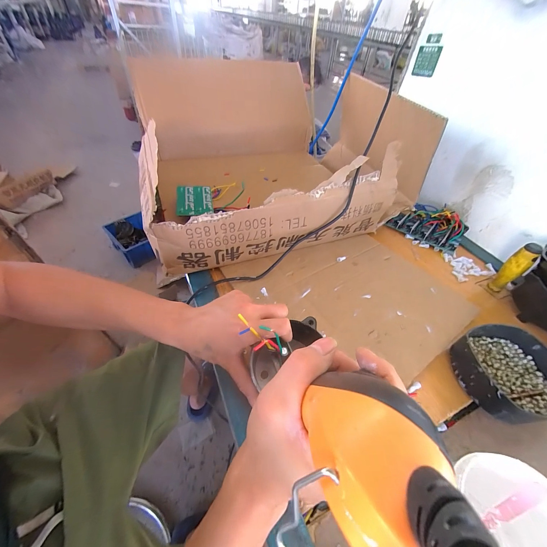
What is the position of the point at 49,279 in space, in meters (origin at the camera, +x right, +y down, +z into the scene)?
(-0.280, 0.007, 0.304)

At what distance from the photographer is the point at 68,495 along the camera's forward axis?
34.3 centimetres

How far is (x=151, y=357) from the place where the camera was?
1.724 ft

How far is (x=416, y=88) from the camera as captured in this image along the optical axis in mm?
640

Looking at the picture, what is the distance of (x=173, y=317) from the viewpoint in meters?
0.29

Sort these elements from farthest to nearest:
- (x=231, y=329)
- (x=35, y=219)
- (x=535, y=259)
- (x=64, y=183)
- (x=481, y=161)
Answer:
1. (x=64, y=183)
2. (x=35, y=219)
3. (x=481, y=161)
4. (x=535, y=259)
5. (x=231, y=329)

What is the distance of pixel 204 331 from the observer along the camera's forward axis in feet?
0.90

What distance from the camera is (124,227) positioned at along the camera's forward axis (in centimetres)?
148.7

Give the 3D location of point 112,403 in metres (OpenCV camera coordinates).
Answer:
(-0.289, 0.232, 0.436)

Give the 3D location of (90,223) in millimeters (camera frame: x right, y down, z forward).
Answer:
(-1347, -371, 1795)

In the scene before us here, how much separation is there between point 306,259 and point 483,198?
0.44m

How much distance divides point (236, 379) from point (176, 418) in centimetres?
38.6

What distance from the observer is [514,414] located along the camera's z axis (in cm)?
29.2

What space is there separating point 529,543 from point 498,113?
660 millimetres

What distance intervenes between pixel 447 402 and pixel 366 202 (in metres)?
0.34

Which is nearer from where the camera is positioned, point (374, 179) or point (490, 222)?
point (374, 179)

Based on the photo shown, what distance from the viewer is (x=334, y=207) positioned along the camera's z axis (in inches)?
17.12

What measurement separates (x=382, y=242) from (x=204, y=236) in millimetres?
393

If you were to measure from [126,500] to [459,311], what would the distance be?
0.61 meters

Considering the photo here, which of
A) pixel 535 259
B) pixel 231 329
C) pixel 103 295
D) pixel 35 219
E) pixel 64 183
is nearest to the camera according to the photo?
pixel 231 329

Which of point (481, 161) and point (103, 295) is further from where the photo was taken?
point (481, 161)

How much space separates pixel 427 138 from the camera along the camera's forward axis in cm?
44.7

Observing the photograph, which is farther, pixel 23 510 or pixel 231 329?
pixel 23 510
